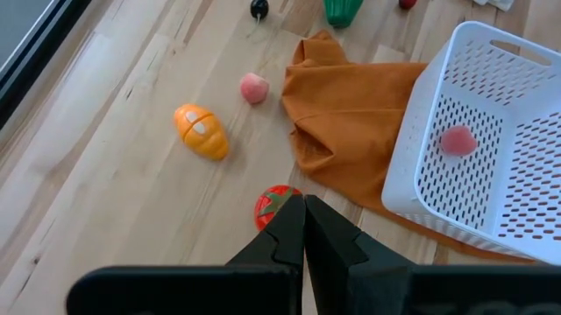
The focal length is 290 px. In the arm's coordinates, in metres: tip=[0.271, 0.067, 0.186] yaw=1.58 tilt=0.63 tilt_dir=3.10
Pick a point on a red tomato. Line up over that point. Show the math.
Red tomato: pixel (275, 196)
Spot straight below the gripper: (286, 229)
Offset right in the image ≈ -0.012 m
Offset up in the image ≈ 0.029 m
Image right, in the arm's axes = (cos(yaw), sin(yaw)) = (cos(1.58), sin(1.58)) = (-0.009, 1.000)
Image up, in the arm's axes = (-sin(yaw), cos(yaw)) = (-1.000, -0.009)
Move = offset right × image right + offset up × image up = -0.012 × (-0.009, 1.000) + 0.029 × (-1.000, -0.009) = (-0.029, -0.012) m
New position = tip + move = (0.271, 0.067) + (-0.029, -0.012) = (0.242, 0.055) m
Length of the move = √((-0.029)² + (-0.012)²) = 0.031 m
Lined up already (within 0.02 m)? 0.031 ≥ 0.02, so no
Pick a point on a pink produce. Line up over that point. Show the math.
Pink produce: pixel (458, 143)
Spot straight below the gripper: (286, 229)
Offset right in the image ≈ 0.183 m
Offset up in the image ≈ 0.089 m
Image right, in the arm's axes = (cos(yaw), sin(yaw)) = (cos(1.58), sin(1.58)) = (-0.009, 1.000)
Image up, in the arm's axes = (-sin(yaw), cos(yaw)) = (-1.000, -0.009)
Move = offset right × image right + offset up × image up = 0.183 × (-0.009, 1.000) + 0.089 × (-1.000, -0.009) = (-0.091, 0.182) m
New position = tip + move = (0.271, 0.067) + (-0.091, 0.182) = (0.180, 0.249) m
Length of the move = √((-0.091)² + 0.182²) = 0.203 m
Lined up already (within 0.02 m)? 0.203 ≥ 0.02, so no
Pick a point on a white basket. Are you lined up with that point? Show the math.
White basket: pixel (482, 196)
Spot straight below the gripper: (286, 229)
Offset right in the image ≈ 0.217 m
Offset up in the image ≈ 0.036 m
Image right, in the arm's axes = (cos(yaw), sin(yaw)) = (cos(1.58), sin(1.58)) = (-0.009, 1.000)
Image up, in the arm's axes = (-sin(yaw), cos(yaw)) = (-1.000, -0.009)
Move = offset right × image right + offset up × image up = 0.217 × (-0.009, 1.000) + 0.036 × (-1.000, -0.009) = (-0.038, 0.217) m
New position = tip + move = (0.271, 0.067) + (-0.038, 0.217) = (0.233, 0.284) m
Length of the move = √((-0.038)² + 0.217²) = 0.220 m
Lined up (within 0.02 m)? 0.220 ≥ 0.02, so no
